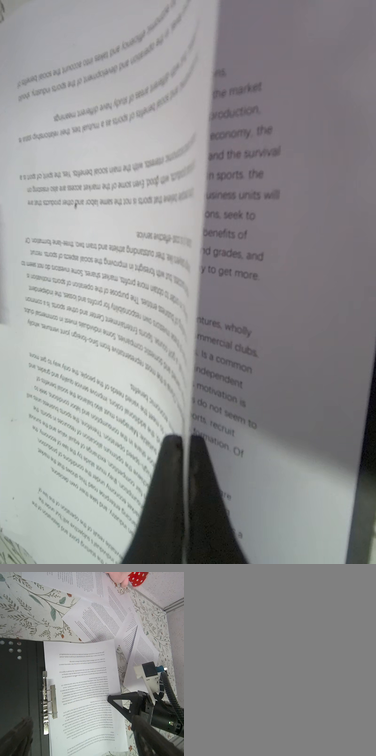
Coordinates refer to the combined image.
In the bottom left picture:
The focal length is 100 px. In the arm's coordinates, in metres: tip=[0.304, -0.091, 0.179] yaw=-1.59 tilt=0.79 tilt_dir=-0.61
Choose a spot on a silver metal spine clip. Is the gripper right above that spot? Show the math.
Silver metal spine clip: pixel (45, 702)
Going straight down, the gripper lands at: (46, 698)
Error right in the picture ≈ -0.004 m
Error up in the picture ≈ -0.009 m
Picture right, in the arm's axes = (cos(yaw), sin(yaw)) = (cos(-1.59), sin(-1.59)) = (-0.019, -1.000)
Picture up, in the arm's axes = (-sin(yaw), cos(yaw)) = (1.000, -0.019)
Move = error right × picture right + error up × picture up = -0.004 × (-0.019, -1.000) + (-0.009) × (1.000, -0.019) = (-0.009, 0.004) m
Goal = tip + move = (0.304, -0.091) + (-0.009, 0.004) = (0.295, -0.087) m
Distance to move = √((-0.009)² + 0.004²) = 0.010 m
Lined up (within 0.02 m)? 0.010 < 0.02, so yes
